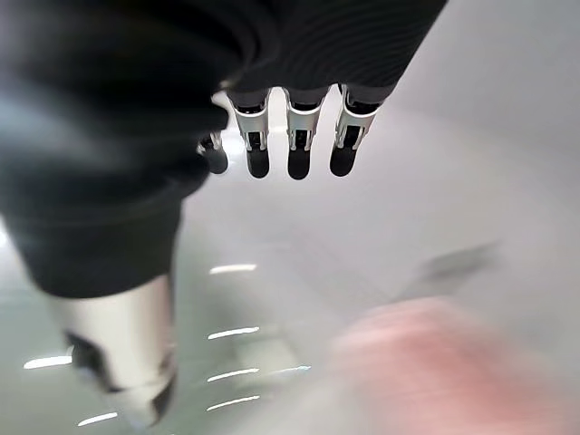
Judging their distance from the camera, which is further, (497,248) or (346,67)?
(497,248)

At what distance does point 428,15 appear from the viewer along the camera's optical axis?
70 mm

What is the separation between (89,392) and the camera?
46.0 cm

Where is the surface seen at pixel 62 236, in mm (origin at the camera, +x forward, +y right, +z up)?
(57, -42, -1)

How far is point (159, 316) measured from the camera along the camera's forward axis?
0.117 meters

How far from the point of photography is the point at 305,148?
0.188 metres

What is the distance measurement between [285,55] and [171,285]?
9.3cm

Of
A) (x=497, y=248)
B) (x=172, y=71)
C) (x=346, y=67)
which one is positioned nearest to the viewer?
(x=172, y=71)

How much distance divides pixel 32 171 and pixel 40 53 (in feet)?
0.059

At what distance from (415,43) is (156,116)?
0.235 ft

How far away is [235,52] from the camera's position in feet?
0.200

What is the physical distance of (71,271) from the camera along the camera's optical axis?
6.7 cm

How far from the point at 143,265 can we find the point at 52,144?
41mm

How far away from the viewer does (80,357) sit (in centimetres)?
11.5

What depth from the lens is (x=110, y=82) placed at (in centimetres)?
4.4

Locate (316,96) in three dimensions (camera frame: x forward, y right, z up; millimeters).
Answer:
(110, 16, 52)

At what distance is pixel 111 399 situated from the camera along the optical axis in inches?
5.86

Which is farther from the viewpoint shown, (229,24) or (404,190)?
(404,190)

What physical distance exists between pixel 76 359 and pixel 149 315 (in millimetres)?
37

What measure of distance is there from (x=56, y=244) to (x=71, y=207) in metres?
0.014

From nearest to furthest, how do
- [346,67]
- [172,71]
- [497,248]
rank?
[172,71] < [346,67] < [497,248]

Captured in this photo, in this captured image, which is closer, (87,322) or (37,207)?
(37,207)

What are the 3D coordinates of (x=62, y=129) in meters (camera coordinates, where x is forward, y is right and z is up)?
(0.048, -0.035, 0.017)
